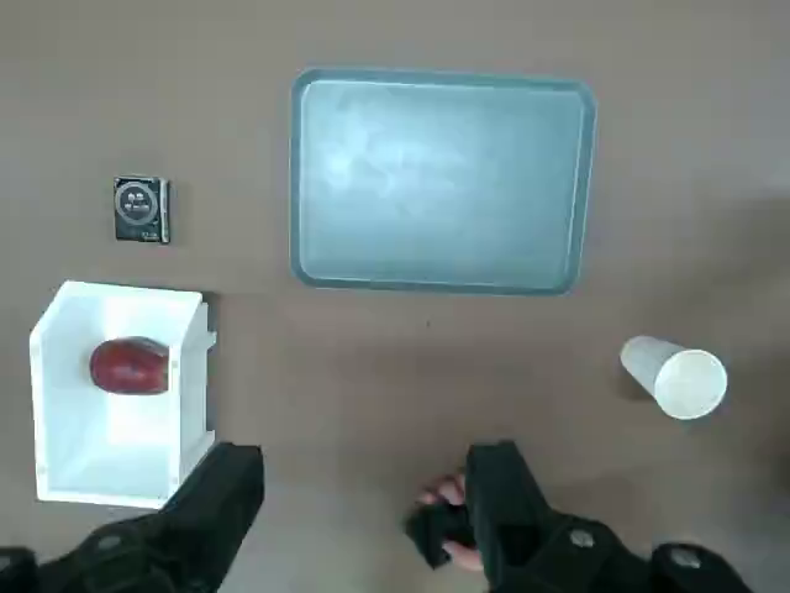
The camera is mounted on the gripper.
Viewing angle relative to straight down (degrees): 10°
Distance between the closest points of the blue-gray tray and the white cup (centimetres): 9.1 cm
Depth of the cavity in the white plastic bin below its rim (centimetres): 10.7 cm
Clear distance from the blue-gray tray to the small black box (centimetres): 13.8 cm
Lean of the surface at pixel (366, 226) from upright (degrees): 90°
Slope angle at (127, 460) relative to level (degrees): 87°
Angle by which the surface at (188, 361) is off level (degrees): 85°
